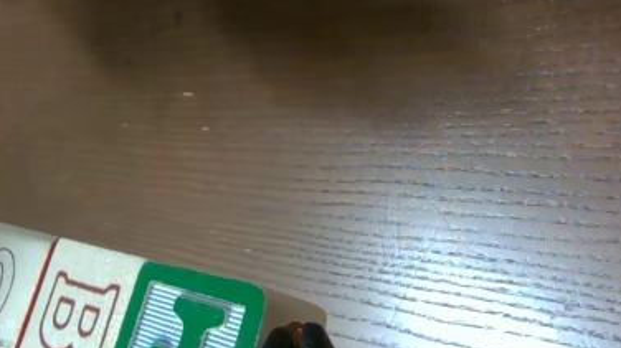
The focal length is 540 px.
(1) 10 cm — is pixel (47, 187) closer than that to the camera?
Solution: no
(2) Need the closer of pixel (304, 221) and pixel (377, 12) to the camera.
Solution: pixel (377, 12)
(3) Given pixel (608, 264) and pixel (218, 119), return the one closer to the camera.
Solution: pixel (608, 264)
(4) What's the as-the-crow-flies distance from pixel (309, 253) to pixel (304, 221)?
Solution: ~1.4 cm
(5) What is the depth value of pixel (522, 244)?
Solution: ~19.0 cm
